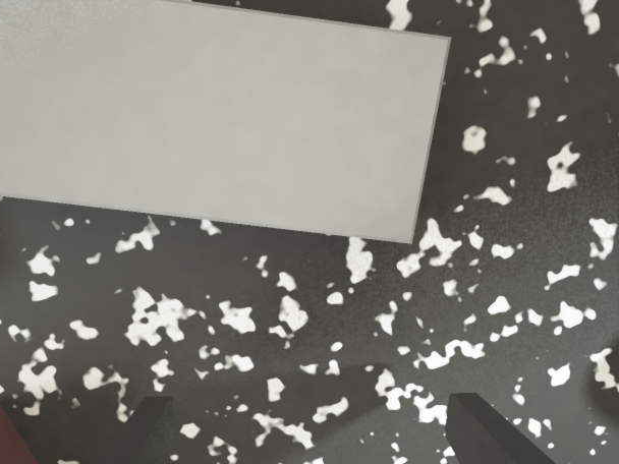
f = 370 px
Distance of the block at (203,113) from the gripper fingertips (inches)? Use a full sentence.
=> The Euclidean distance from the gripper fingertips to the block at (203,113) is 3.3 in.
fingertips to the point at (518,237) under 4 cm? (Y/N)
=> N
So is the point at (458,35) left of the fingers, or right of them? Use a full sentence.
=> To grasp the point at (458,35), the jaws have to slide right.
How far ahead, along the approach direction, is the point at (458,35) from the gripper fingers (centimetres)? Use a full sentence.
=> In the gripper's forward direction, the gap from the tips to the point at (458,35) measures 2.5 cm.
